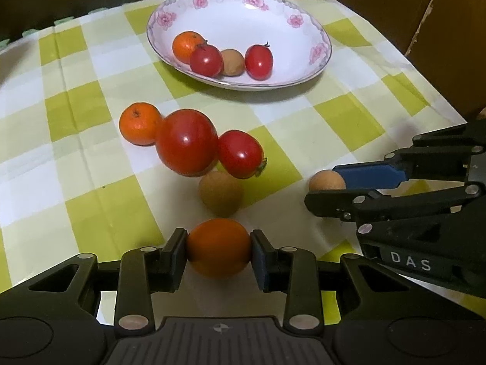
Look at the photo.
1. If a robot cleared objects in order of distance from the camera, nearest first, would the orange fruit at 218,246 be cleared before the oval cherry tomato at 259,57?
yes
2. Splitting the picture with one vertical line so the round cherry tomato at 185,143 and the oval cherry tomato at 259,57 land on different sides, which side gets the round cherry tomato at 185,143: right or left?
left
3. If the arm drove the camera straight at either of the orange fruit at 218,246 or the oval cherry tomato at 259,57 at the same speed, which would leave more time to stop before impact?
the oval cherry tomato
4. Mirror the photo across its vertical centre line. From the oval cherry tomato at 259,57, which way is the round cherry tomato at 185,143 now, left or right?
right
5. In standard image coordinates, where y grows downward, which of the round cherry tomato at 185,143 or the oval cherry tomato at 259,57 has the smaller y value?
the oval cherry tomato
